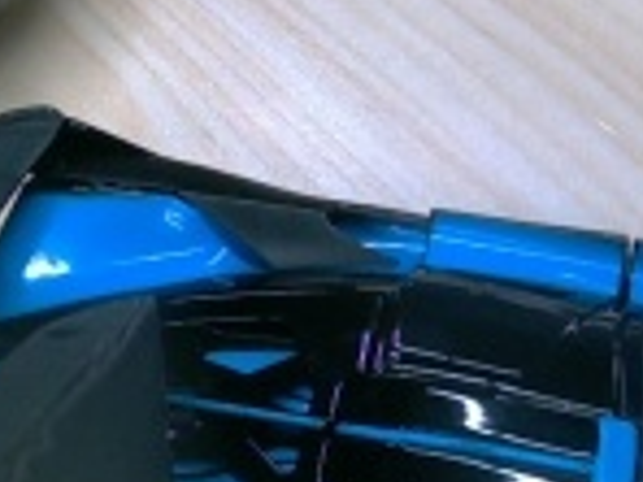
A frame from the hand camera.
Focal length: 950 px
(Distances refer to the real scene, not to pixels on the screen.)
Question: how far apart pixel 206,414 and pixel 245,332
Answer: 1.0 centimetres

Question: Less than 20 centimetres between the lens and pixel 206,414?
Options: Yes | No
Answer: Yes

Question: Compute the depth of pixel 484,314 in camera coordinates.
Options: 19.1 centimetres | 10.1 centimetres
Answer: 10.1 centimetres

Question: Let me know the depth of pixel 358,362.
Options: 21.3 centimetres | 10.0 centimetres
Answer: 10.0 centimetres

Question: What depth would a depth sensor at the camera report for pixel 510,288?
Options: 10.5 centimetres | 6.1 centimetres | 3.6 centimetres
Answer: 10.5 centimetres

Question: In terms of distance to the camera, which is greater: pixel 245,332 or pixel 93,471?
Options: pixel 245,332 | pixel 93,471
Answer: pixel 245,332

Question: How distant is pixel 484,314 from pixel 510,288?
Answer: 0.6 centimetres

